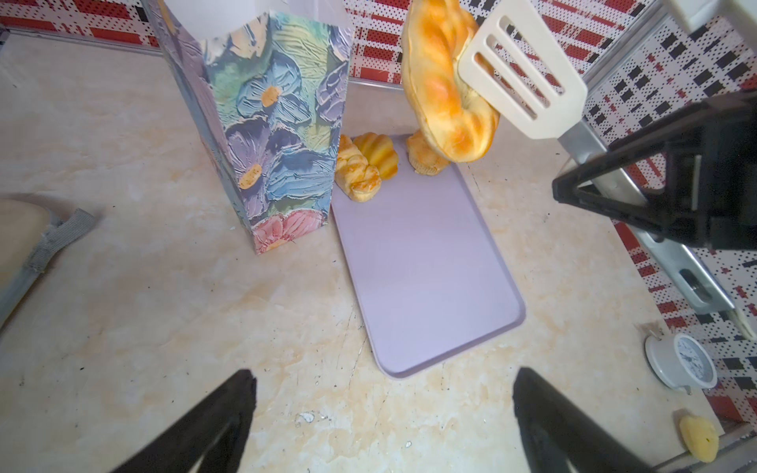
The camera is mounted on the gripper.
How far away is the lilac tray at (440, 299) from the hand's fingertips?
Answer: 33.2cm.
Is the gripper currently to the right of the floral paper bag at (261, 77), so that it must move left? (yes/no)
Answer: Yes.
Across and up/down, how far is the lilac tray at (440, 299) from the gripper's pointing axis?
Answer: Right by 9.0cm and down by 18.2cm.
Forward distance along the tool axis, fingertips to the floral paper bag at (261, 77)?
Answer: 15.3cm.
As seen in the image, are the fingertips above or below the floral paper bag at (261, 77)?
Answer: Below.
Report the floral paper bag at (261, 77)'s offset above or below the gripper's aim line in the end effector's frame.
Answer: Up by 9.5cm.
